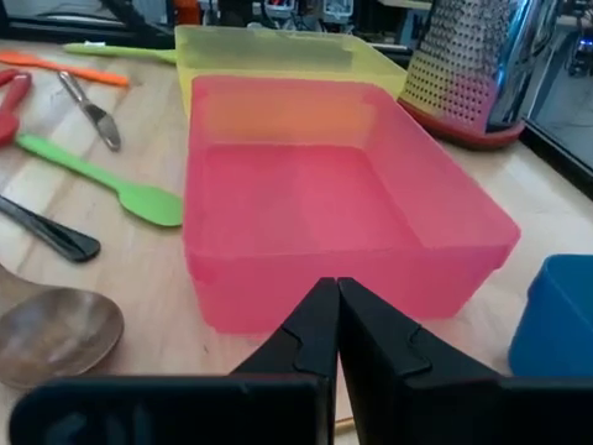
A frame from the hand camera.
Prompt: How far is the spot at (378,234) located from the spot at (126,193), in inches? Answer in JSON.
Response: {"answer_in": 8.2}

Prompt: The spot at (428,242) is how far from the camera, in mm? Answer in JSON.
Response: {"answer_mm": 309}

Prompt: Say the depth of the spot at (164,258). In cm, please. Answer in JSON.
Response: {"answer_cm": 27.8}

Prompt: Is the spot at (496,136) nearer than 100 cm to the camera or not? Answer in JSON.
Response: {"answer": true}

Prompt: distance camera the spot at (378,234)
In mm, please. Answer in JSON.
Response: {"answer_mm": 322}

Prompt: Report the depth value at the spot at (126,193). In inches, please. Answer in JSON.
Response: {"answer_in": 12.9}

